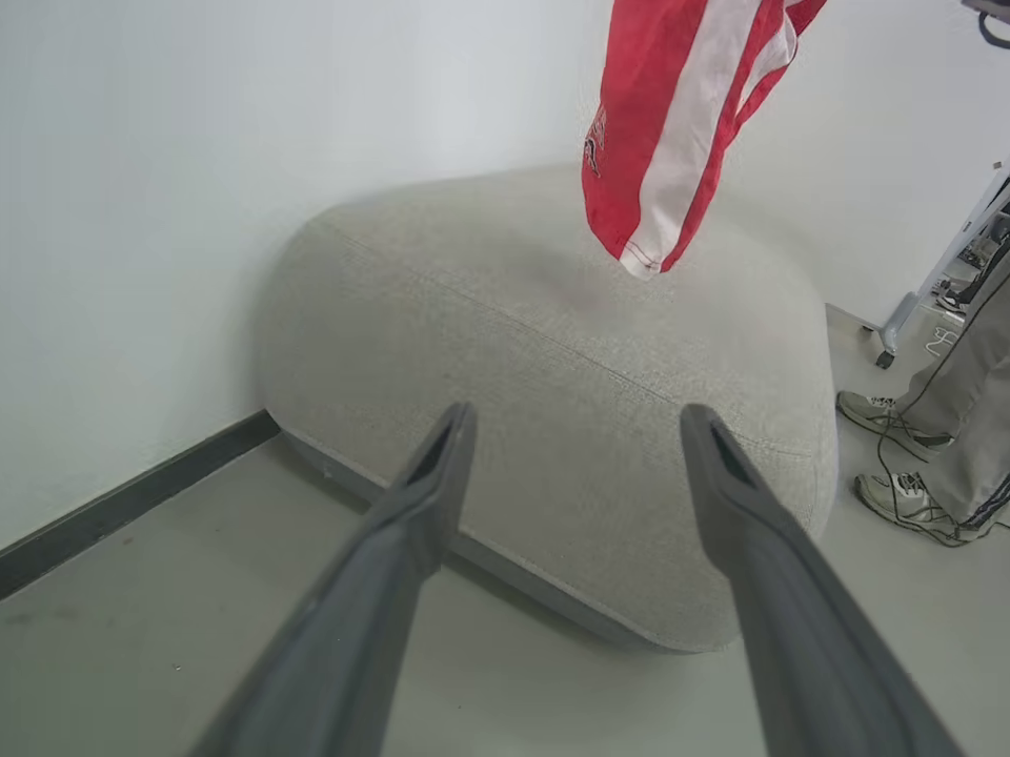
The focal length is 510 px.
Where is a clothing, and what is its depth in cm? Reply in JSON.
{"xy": [699, 50], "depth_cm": 29.4}
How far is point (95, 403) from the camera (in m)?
0.409
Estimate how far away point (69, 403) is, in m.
0.389
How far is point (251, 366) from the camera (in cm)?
55.1
